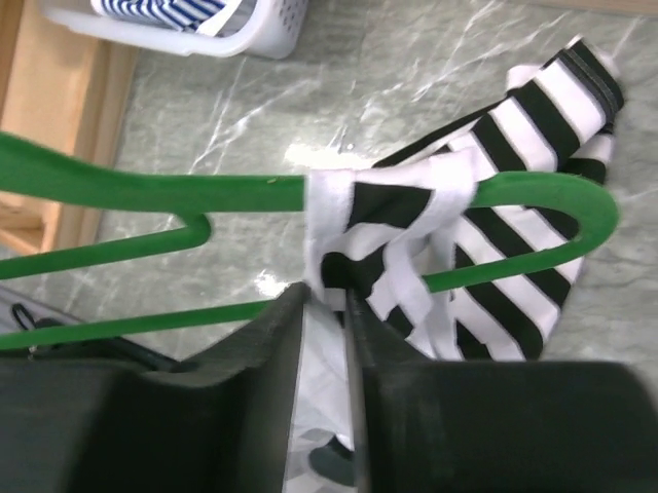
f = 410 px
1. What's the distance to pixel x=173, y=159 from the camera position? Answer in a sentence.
Pixel x=173, y=159 sits 17.5 inches from the camera.
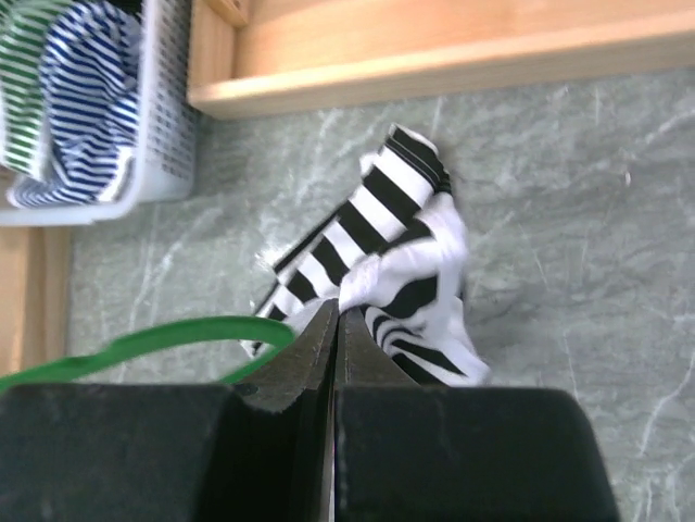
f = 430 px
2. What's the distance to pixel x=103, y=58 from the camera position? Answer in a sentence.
Pixel x=103, y=58 sits 14.4 inches from the camera.
